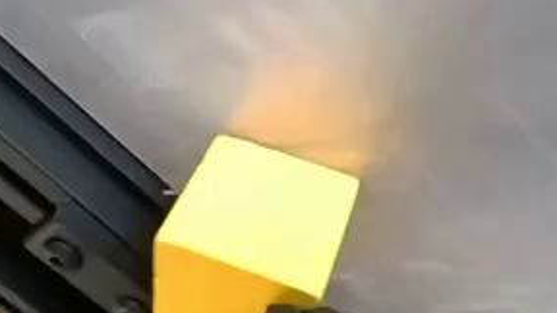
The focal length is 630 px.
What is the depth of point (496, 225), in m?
0.120
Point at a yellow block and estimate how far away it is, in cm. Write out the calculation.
Pixel: (256, 238)
Edges: (164, 223), (327, 277)
Size in the image = √((327 − 164)² + (277 − 223)²) = 172 px
Physical size ≈ 3.0 cm
Distance from the camera = focal length × physical size ÷ size in the image = 630 × 3.0 ÷ 172 = 11.0 cm
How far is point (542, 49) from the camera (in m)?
0.094
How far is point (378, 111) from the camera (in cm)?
11.1
